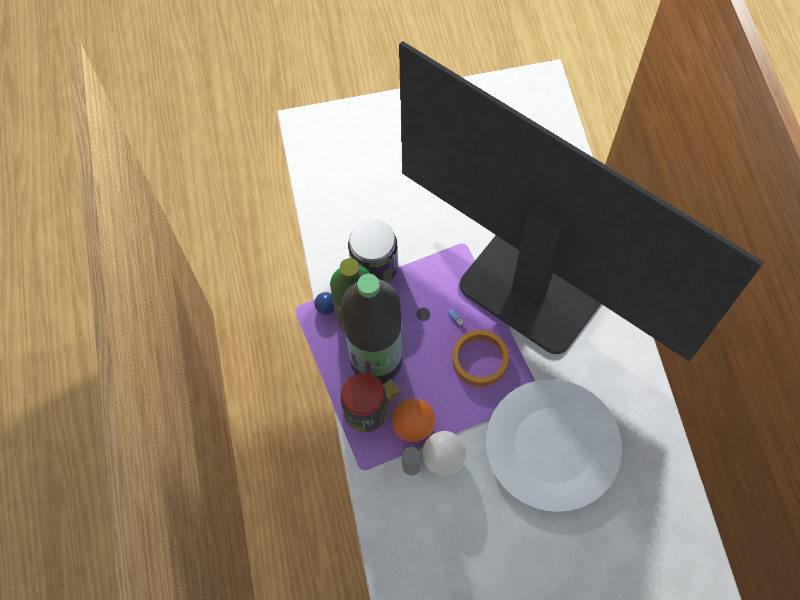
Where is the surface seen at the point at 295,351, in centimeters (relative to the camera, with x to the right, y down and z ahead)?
(-27.7, 13.6, 261.0)

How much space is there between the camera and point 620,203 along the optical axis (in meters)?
1.317

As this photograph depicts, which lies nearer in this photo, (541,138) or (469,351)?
(541,138)

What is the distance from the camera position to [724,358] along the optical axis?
1852 millimetres

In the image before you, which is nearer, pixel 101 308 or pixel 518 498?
pixel 101 308

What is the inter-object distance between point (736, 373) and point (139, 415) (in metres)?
1.062

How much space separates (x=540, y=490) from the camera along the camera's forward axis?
1.560 meters

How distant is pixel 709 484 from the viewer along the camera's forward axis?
2069 mm

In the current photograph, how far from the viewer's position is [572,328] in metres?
1.668

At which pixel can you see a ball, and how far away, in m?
(444, 453), 1.528 m

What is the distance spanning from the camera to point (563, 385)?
1625 mm

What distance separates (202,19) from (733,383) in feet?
6.594

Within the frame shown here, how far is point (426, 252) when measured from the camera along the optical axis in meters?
1.742

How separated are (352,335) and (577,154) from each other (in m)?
0.427

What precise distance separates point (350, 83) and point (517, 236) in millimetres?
1502

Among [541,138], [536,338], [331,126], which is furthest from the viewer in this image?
[331,126]

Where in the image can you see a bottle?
(373, 327)

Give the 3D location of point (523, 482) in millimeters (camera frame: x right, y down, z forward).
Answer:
(196, 290, 1565)

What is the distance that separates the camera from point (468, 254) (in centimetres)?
173.7
